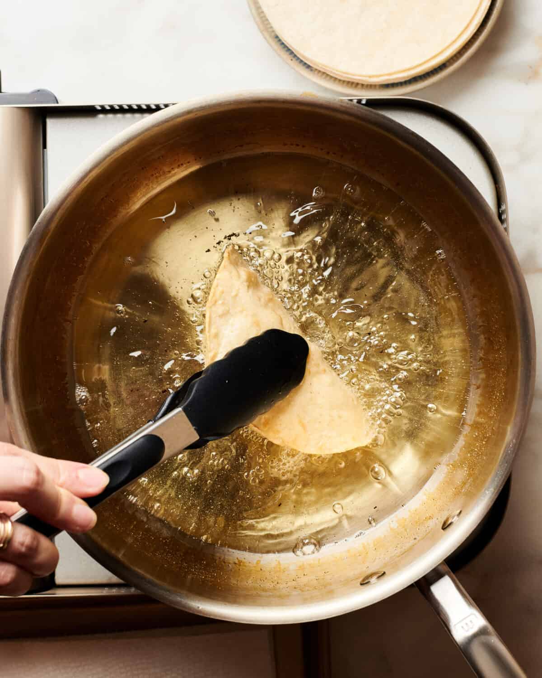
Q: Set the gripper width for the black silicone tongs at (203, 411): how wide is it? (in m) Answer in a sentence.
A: The real width of the black silicone tongs at (203, 411) is roughly 0.034 metres.
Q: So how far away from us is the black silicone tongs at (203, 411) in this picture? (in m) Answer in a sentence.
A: The black silicone tongs at (203, 411) sits 0.400 metres from the camera.
